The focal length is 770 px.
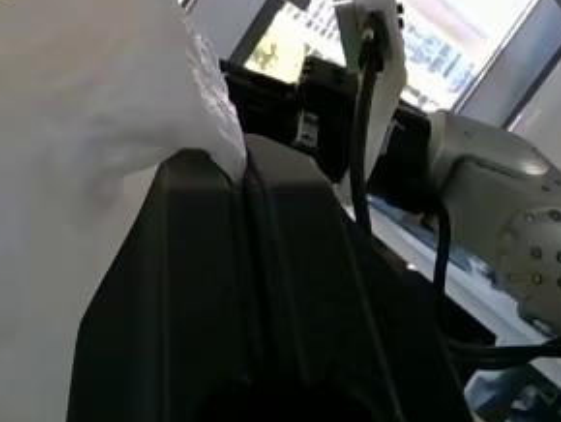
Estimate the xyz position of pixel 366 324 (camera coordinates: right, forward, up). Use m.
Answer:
(0.007, 0.067, -0.009)

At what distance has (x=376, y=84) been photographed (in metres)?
0.293

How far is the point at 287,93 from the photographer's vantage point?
1.065 ft

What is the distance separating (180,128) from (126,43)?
22 mm

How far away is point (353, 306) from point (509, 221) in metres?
0.306

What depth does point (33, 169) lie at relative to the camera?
0.107 metres

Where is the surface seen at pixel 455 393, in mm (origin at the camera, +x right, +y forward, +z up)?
(14, 66, -14)

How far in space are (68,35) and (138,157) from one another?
0.086 ft

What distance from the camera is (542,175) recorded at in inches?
14.21

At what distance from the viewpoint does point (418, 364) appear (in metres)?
0.067

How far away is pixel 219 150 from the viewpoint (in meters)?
0.092

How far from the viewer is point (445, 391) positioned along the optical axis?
0.066 metres

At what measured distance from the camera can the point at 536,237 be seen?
0.353 metres

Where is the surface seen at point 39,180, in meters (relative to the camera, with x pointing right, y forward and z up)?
(-0.034, 0.107, 0.004)

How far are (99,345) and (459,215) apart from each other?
319 millimetres

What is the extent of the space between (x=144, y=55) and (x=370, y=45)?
192 mm

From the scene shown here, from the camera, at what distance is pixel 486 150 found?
0.363 meters
